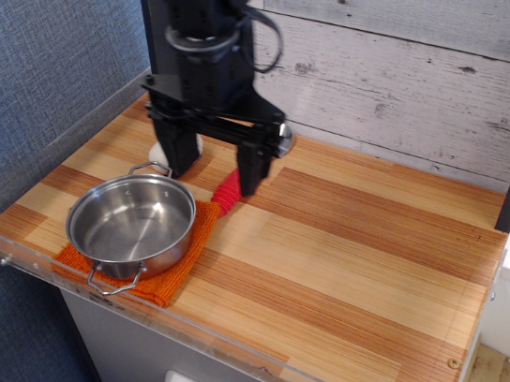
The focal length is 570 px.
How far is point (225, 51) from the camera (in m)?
0.319
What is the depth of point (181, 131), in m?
0.382
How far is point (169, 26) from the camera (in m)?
0.318
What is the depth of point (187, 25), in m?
0.305
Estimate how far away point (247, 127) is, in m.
0.357
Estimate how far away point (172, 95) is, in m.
0.351
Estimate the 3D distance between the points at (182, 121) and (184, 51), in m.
0.069
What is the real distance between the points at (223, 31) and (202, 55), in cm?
1.9
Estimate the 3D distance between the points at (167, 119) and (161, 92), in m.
0.018
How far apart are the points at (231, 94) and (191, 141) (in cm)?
6.8
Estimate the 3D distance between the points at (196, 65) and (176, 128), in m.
0.064
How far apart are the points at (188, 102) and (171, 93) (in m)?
0.016
